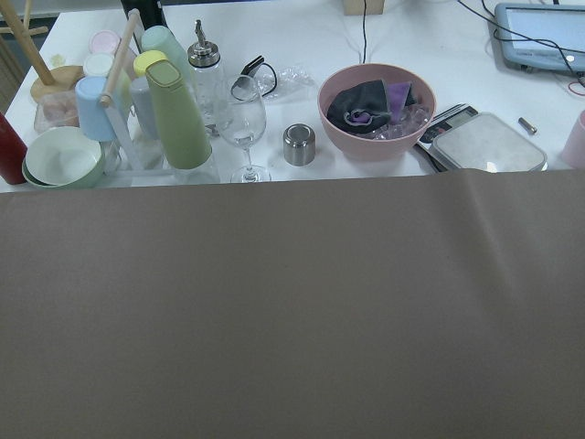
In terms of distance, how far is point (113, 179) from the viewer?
2.448 feet

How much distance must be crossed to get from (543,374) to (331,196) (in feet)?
1.056

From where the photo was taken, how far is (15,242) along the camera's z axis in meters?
0.564

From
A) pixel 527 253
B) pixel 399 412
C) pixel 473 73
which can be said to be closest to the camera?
pixel 399 412

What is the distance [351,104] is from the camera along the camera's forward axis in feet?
2.284

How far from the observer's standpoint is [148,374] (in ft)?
1.512

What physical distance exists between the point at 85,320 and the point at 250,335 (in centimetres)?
19.7

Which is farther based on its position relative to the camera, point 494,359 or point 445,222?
point 445,222

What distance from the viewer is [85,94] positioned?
2.106 ft

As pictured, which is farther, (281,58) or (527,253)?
(281,58)

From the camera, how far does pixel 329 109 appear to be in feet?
2.357

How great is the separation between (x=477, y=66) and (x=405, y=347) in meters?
0.699

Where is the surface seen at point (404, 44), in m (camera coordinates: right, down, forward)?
(0.252, -0.402, 0.962)

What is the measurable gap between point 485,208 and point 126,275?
473 millimetres

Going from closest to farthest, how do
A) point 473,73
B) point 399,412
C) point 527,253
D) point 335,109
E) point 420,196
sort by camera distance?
point 399,412
point 527,253
point 420,196
point 335,109
point 473,73

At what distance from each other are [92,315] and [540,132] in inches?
31.65

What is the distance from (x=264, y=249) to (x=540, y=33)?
2.678 ft

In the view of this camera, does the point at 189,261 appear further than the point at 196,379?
Yes

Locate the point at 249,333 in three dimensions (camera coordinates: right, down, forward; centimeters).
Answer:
(-5.0, 12.7, 48.3)

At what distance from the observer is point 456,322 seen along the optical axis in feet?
1.582

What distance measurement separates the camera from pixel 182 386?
0.453 metres

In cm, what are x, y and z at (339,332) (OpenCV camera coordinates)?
(5.2, 12.5, 48.0)

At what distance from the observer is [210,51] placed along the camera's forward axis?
2.247 ft
